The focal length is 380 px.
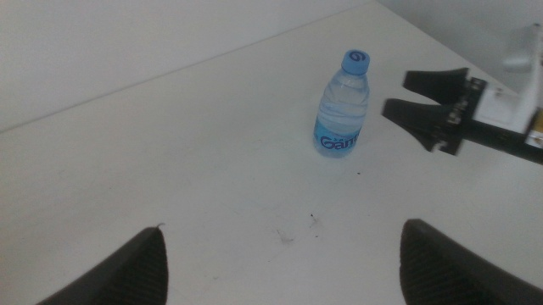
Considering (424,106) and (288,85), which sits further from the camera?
(288,85)

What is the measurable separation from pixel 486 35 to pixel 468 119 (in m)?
0.519

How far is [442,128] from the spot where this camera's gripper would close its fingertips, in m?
0.328

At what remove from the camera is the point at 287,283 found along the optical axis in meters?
0.446

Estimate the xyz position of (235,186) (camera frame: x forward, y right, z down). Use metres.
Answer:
(0.525, -0.055, 0.044)

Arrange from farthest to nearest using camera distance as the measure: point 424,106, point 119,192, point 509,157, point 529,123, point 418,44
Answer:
point 418,44
point 509,157
point 119,192
point 424,106
point 529,123

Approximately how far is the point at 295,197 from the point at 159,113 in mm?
259

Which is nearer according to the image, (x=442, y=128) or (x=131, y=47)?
(x=442, y=128)

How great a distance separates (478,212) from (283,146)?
28.2 centimetres

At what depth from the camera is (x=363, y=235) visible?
489 mm

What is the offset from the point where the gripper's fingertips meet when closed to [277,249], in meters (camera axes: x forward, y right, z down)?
(0.352, -0.002, 0.088)

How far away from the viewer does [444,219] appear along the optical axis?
510 millimetres

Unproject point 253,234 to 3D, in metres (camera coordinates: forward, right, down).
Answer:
(0.482, -0.028, 0.101)

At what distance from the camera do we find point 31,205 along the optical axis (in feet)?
1.615

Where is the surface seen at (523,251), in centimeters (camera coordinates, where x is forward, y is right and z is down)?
(48.6, 31.3, 12.2)

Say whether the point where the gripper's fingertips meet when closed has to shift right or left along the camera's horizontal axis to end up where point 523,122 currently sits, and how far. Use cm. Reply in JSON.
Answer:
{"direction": "right", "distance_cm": 22.9}

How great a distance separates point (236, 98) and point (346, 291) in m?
0.347

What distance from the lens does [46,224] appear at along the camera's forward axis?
476mm

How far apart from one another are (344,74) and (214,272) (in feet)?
0.925

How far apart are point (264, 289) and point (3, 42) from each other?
44.4 cm

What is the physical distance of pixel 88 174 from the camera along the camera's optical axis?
526mm

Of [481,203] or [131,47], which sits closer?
[481,203]

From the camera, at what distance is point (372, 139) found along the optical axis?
0.594 metres

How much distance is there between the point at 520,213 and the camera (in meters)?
0.521

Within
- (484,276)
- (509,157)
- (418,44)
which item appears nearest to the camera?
(484,276)

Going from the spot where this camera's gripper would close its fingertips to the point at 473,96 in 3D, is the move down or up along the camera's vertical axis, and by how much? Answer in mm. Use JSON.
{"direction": "up", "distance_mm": 87}

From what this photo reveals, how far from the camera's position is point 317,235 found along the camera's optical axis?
485 millimetres
